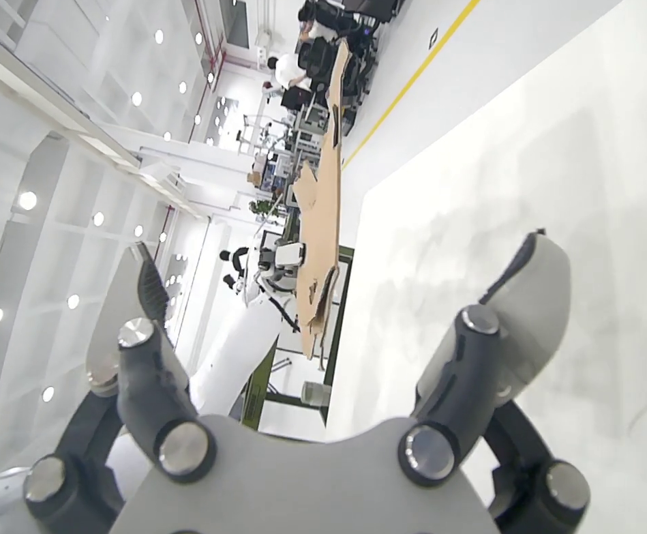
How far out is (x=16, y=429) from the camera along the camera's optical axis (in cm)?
429.8

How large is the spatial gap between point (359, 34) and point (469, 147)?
3284 millimetres

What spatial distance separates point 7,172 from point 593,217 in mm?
5327

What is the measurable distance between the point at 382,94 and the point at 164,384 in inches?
130.33

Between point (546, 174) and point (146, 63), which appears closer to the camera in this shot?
point (546, 174)

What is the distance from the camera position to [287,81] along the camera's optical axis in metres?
3.22

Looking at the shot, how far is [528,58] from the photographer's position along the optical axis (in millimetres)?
1161

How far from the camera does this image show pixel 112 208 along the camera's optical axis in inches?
211.23

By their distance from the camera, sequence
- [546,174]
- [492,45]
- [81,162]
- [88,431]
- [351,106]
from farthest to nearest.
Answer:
1. [81,162]
2. [351,106]
3. [492,45]
4. [546,174]
5. [88,431]

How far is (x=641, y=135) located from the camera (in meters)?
0.19

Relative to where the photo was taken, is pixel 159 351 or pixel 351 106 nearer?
pixel 159 351

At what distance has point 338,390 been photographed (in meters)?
0.75

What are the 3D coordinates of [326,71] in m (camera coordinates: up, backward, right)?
(1.888, -2.881, 0.025)

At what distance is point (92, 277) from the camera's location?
525.7cm

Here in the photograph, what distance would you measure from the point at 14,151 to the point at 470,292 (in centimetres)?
527.5

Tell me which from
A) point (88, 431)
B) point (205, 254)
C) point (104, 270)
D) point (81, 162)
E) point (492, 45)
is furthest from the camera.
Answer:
point (205, 254)

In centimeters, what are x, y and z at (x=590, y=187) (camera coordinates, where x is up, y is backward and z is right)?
(5.7, -22.2, 19.7)

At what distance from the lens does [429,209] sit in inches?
18.38

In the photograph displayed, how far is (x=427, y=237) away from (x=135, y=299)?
42.0cm

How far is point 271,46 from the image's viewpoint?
18.313 feet

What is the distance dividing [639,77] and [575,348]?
0.19 m

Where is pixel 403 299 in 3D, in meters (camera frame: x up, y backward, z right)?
(-0.047, -0.506, 0.122)

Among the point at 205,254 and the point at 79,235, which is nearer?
the point at 79,235
